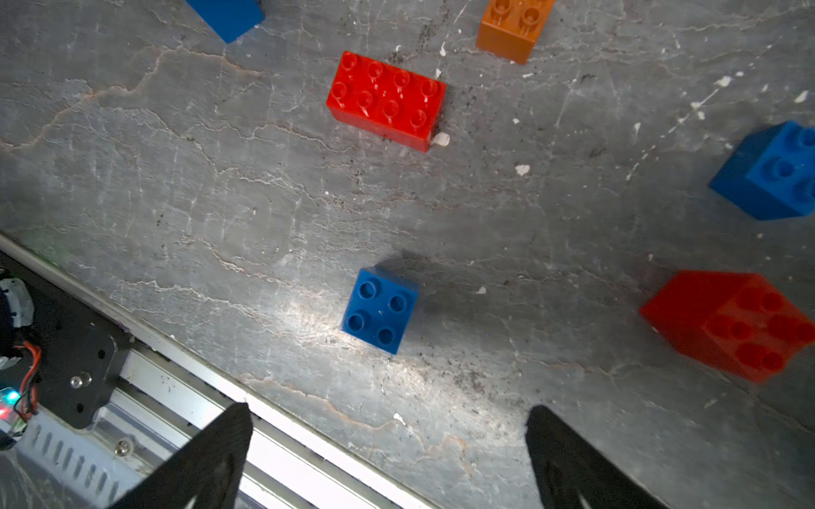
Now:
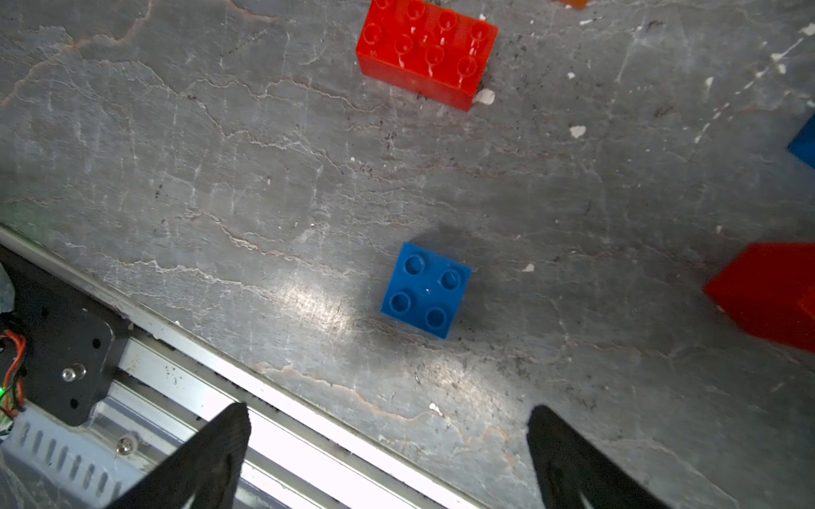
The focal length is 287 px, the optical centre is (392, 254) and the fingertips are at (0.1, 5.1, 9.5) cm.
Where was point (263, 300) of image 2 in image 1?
[247, 317]
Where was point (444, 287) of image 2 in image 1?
[393, 309]
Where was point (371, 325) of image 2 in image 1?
[341, 340]
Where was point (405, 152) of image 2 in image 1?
[372, 187]
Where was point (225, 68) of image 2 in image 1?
[219, 114]
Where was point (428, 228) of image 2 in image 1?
[392, 254]
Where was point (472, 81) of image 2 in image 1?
[423, 130]
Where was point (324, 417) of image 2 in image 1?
[300, 425]
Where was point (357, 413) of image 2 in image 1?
[329, 421]
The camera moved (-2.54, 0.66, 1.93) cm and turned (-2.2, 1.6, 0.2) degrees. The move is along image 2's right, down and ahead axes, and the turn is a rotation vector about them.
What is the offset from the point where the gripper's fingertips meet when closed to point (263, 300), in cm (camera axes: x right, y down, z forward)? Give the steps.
Same point in image 1: (247, 317)
Lens distortion: small
Without the rotation = (247, 317) rotated by (2.2, -1.6, -0.2) degrees = (238, 307)
Parallax in x = 238 - 263 = -25 px
Pixels from centre = 238 - 392 = -154 px
Depth = (focal length * move right - pixels from centre * move ahead) / parallax = (287 * (-2.54) - (-154) * 1.93) / (-25) = (-728.98 - (-297.22)) / (-25) = -431.76 / (-25) = 17.3 cm
Right of the camera ≈ -7.8 cm
Down from the camera ≈ 2.6 cm
From the fingertips = (right, down, depth) - fingertips = (-7.8, 2.6, 17.3) - (0.1, 5.1, 9.5) = (-7.9, -2.5, 7.8) cm
Would closing now pinch that exact spot? no
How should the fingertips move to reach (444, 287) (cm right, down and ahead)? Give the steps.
Same point in image 1: (393, 309)
Lens distortion: small
Without the rotation = (393, 309) rotated by (2.2, -1.6, -0.2) degrees = (385, 298)
Parallax in x = 385 - 444 = -59 px
Pixels from centre = 385 - 392 = -7 px
Depth = (focal length * move right - pixels from centre * move ahead) / parallax = (287 * (-2.54) - (-7) * 1.93) / (-59) = (-728.98 - (-13.51)) / (-59) = -715.47 / (-59) = 12.1 cm
Right of the camera = (x - centre x) * depth / focal length = (444 - 392) * 12.1 / 287 = 2.2 cm
Down from the camera = (y - centre y) * depth / focal length = (287 - 254) * 12.1 / 287 = 1.4 cm
From the fingertips = (right, down, depth) - fingertips = (2.2, 1.4, 12.1) - (0.1, 5.1, 9.5) = (2.1, -3.7, 2.6) cm
Would closing now pinch that exact spot? no
